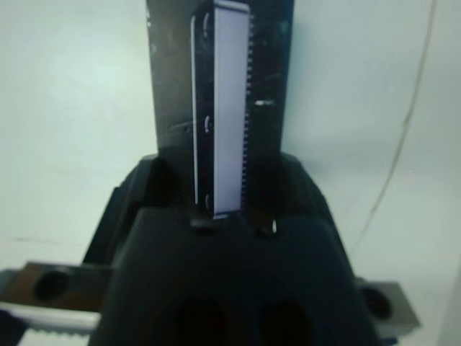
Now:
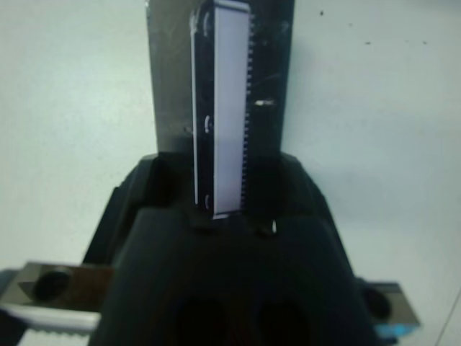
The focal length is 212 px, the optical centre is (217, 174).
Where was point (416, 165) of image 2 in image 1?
out of view
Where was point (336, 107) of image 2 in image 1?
out of view
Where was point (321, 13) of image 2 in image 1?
out of view
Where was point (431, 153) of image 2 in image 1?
out of view
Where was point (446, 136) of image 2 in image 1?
out of view
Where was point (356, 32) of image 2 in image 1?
out of view
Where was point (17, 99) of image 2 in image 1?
out of view
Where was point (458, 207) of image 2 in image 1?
out of view
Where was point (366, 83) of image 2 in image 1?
out of view
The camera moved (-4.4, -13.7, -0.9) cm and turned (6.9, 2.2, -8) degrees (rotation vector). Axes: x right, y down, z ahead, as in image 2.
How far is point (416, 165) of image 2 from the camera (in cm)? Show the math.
Match in image 1: out of view, so can't triangulate
Depth ≈ 12.9 cm
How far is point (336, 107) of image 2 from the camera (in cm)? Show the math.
Match in image 1: out of view, so can't triangulate
Depth ≈ 12.6 cm
